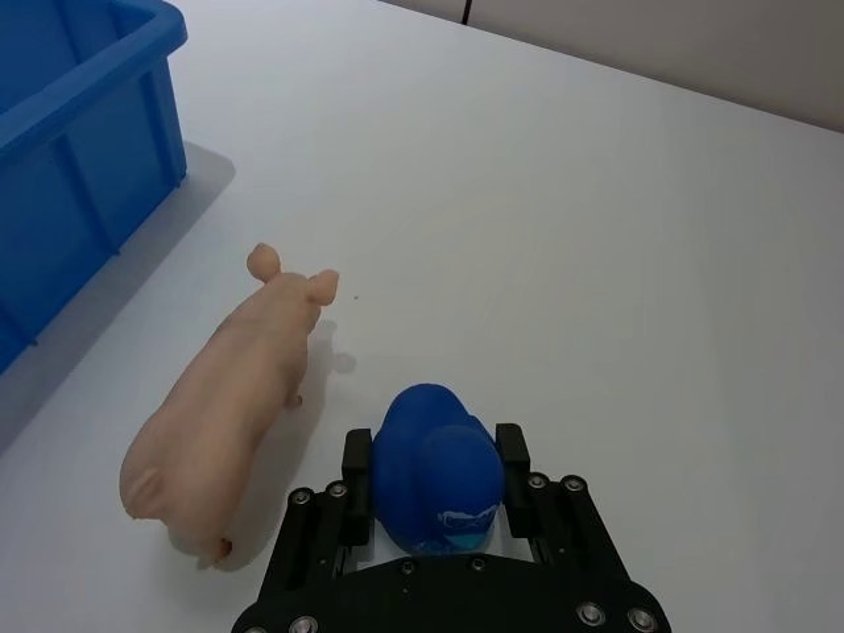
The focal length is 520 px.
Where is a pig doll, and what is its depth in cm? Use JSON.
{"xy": [218, 423], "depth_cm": 12.8}
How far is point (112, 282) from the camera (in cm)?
20.4
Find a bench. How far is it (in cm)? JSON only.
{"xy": [594, 236], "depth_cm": 27.1}
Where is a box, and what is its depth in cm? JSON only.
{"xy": [79, 120], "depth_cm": 16.8}
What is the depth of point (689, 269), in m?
0.27
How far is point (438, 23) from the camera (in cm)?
38.6
